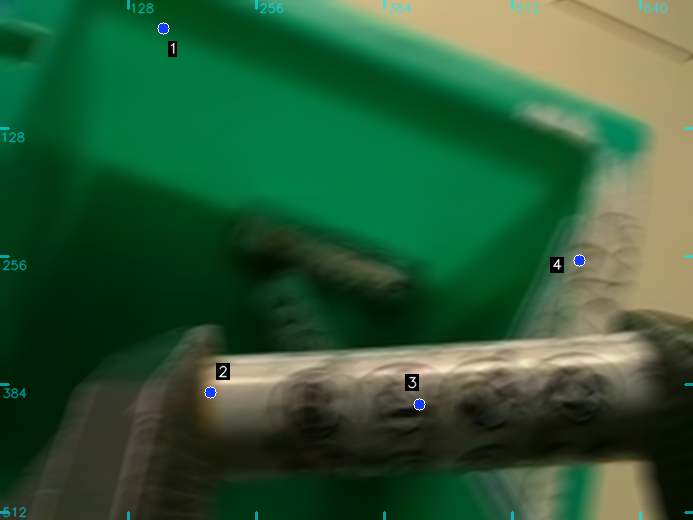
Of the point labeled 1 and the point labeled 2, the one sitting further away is the point labeled 1.
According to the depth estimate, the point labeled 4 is 15.8 centimetres from the camera.
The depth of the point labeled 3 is 9.6 centimetres.
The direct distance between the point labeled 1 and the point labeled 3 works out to 9.8 centimetres.
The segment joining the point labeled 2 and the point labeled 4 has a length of 8.4 centimetres.
